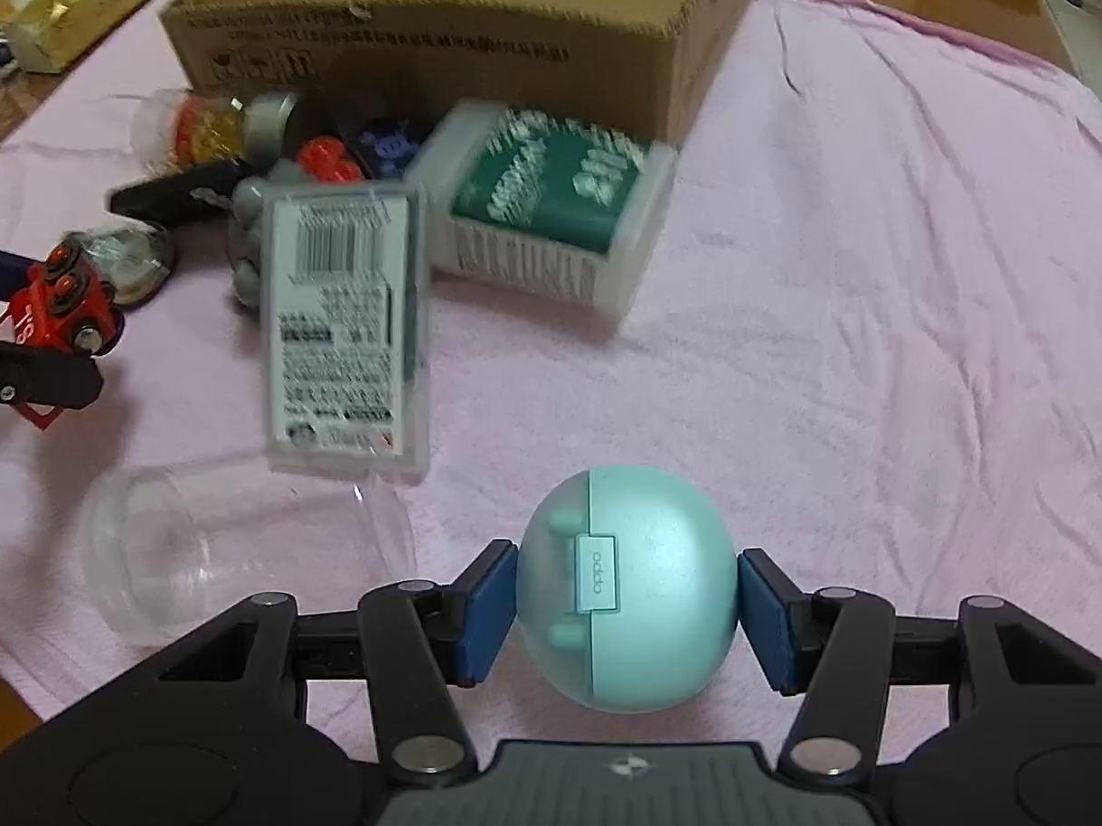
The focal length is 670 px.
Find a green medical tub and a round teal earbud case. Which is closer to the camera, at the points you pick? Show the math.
Green medical tub: pixel (553, 210), depth ≈ 20.1 cm
Round teal earbud case: pixel (630, 589), depth ≈ 13.0 cm
Depths: 13.0 < 20.1
Closer: round teal earbud case
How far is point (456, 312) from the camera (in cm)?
22.7
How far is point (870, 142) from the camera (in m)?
0.284
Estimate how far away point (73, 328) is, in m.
0.152
